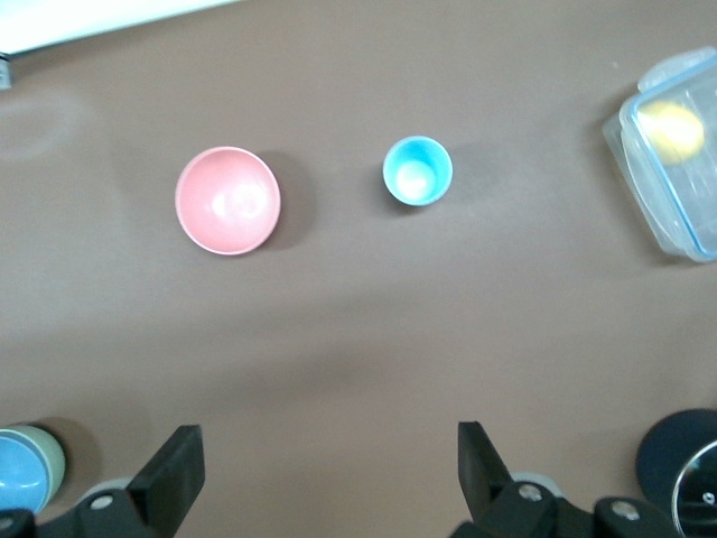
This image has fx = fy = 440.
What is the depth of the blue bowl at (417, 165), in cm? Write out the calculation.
True size ≈ 8.6 cm
Edge pixels: (417, 136), (417, 205)
Size in the image = 205 - 136 = 69 px
Depth = focal length × true size / size in the image = 440 × 8.6 / 69 = 54.8 cm
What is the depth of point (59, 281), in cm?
63.5
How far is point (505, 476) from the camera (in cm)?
11.5
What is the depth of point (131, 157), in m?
0.610
